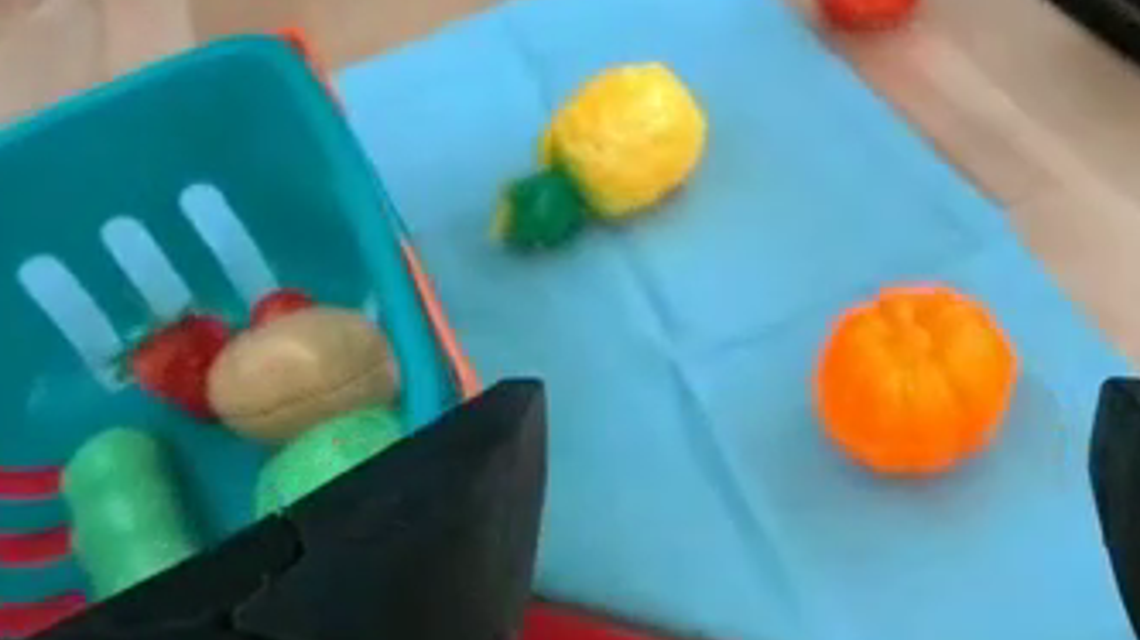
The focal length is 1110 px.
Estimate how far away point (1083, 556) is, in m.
0.276
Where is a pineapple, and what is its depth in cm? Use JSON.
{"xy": [628, 128], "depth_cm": 37.1}
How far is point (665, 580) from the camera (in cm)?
29.0
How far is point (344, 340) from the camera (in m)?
0.320
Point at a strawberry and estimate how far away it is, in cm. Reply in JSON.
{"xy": [172, 357], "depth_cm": 34.6}
